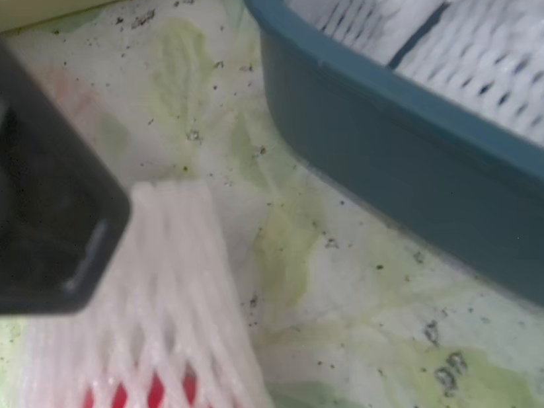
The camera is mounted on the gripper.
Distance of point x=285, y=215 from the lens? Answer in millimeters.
163
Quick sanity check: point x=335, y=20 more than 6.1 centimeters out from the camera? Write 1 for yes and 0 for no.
1
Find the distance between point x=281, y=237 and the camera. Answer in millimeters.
160
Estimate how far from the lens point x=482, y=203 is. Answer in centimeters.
12.1
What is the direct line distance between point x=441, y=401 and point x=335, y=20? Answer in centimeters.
10.9
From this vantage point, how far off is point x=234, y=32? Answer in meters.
0.195
